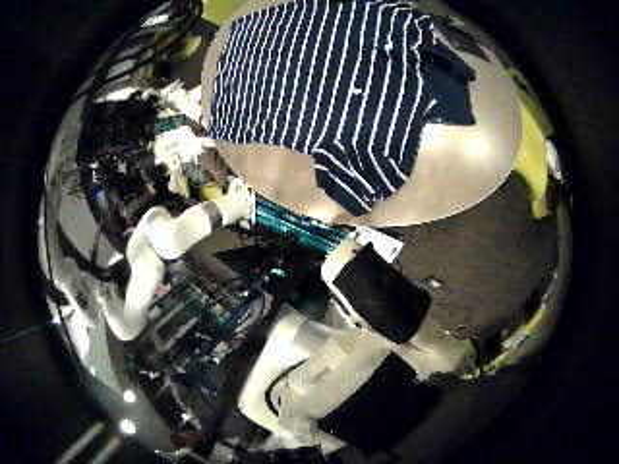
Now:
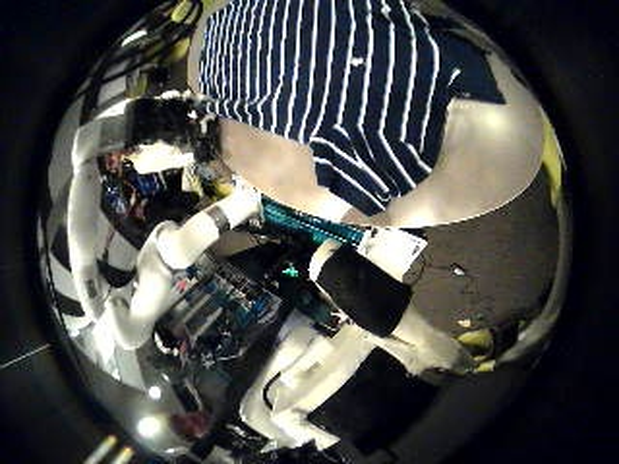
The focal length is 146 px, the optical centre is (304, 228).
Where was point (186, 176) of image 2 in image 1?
[174, 176]
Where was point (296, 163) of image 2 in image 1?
[298, 169]
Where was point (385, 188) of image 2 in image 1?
[372, 191]
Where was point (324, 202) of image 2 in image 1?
[319, 202]
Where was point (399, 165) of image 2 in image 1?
[382, 174]
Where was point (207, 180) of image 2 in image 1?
[194, 182]
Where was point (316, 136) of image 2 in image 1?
[318, 147]
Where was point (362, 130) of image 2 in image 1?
[355, 145]
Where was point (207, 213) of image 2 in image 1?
[202, 207]
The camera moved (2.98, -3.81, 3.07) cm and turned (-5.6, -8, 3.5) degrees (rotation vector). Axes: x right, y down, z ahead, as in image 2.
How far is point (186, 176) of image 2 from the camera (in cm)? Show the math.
Match in image 1: (174, 176)
Lens distortion: too large to triangulate
Depth by eye ≈ 118.9 cm
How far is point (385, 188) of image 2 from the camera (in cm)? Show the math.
Match in image 1: (372, 191)
Lens distortion: too large to triangulate
Depth by eye ≈ 16.2 cm
